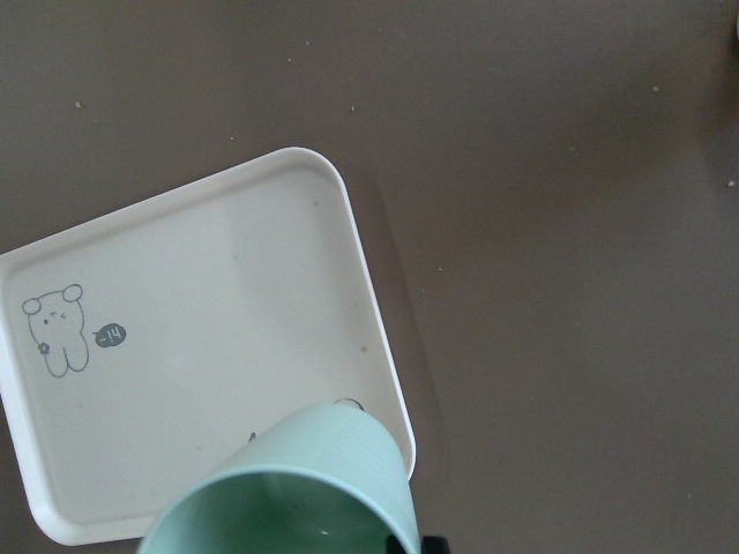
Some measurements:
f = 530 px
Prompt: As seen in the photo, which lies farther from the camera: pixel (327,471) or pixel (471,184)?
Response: Pixel (471,184).

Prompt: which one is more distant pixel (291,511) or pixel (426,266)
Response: Pixel (426,266).

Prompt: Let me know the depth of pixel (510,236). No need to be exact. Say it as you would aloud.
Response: Thirty centimetres.

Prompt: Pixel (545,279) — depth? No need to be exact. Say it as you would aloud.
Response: Thirty centimetres.

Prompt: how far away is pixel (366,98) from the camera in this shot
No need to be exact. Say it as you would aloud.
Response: Thirty-two centimetres.

